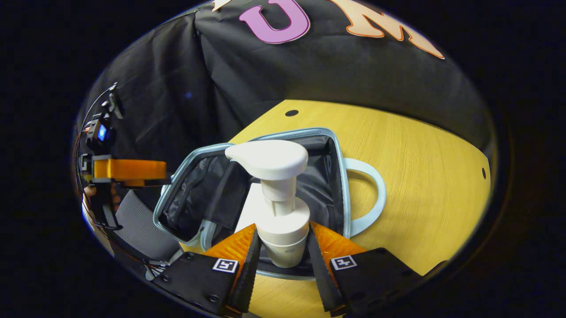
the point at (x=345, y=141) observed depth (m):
0.37
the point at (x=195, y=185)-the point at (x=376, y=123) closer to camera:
point at (x=195, y=185)
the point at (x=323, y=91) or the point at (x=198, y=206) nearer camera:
point at (x=198, y=206)
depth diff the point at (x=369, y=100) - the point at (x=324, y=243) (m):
0.31
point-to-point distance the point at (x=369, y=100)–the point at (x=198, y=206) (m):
0.65
